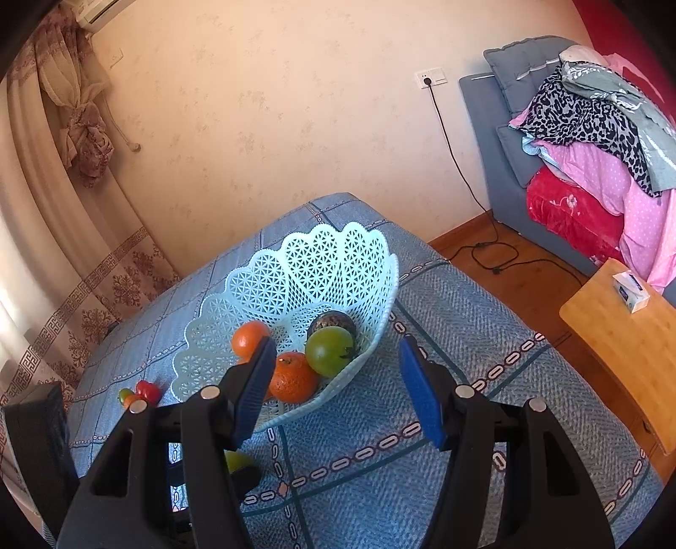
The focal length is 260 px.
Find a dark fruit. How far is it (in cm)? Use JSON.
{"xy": [334, 317], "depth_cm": 19.8}
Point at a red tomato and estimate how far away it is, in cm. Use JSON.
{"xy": [148, 391], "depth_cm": 24.3}
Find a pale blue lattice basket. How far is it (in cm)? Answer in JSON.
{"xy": [320, 271], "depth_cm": 27.0}
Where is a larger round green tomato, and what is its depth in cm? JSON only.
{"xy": [329, 347], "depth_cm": 15.7}
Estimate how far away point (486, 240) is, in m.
1.293
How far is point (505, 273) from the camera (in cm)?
106.5
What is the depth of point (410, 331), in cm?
19.1
